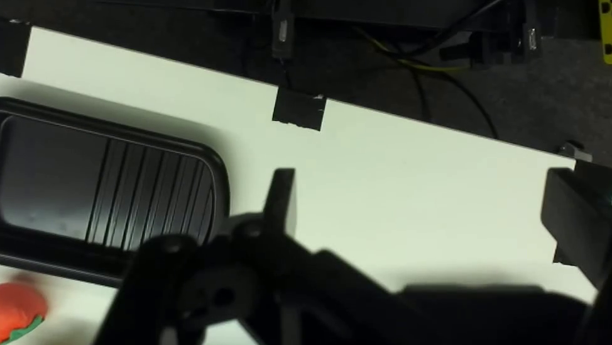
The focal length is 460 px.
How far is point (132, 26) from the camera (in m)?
1.20
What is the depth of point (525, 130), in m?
1.26
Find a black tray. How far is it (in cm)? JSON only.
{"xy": [81, 188], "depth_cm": 46.8}
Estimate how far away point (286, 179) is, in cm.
14.4
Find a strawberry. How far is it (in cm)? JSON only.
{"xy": [10, 311], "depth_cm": 44.4}
